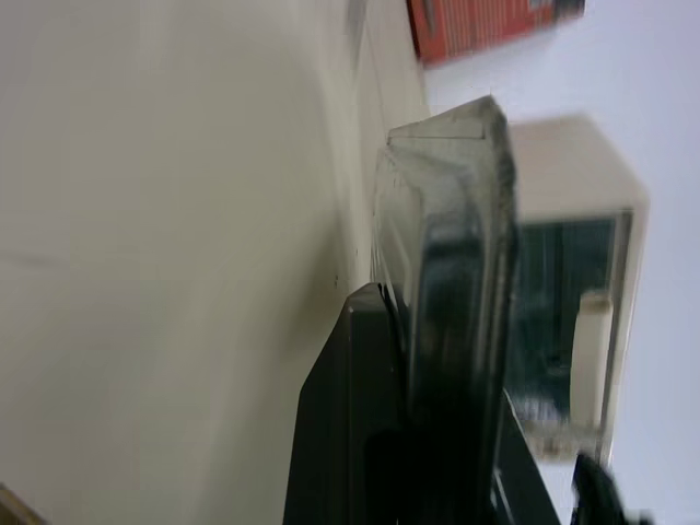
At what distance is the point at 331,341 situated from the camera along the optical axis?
0.076m
